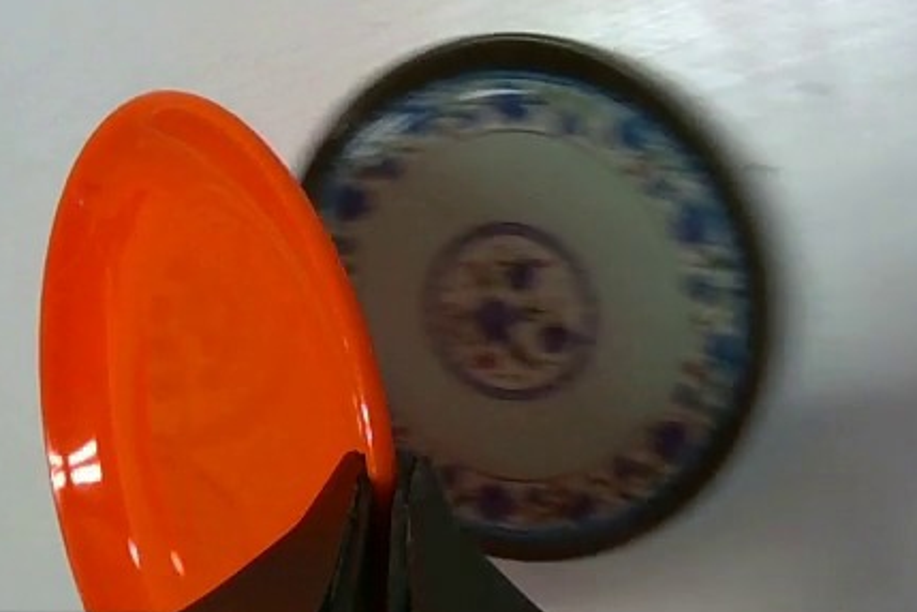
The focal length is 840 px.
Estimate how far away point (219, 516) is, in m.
0.196
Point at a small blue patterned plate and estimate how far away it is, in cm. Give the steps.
Location: (546, 236)
Endpoints: (467, 38), (649, 528)
Apparent span = sqrt((649 - 467)^2 + (528 - 38)^2) = 523 px
Actual span ≈ 14.4 cm
Distance = focal length * actual span / apparent span = 840 * 14.4 / 523 = 23.1 cm
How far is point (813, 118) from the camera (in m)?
0.205
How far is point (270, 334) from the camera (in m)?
0.174
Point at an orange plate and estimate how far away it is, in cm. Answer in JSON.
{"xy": [208, 371], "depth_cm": 19.1}
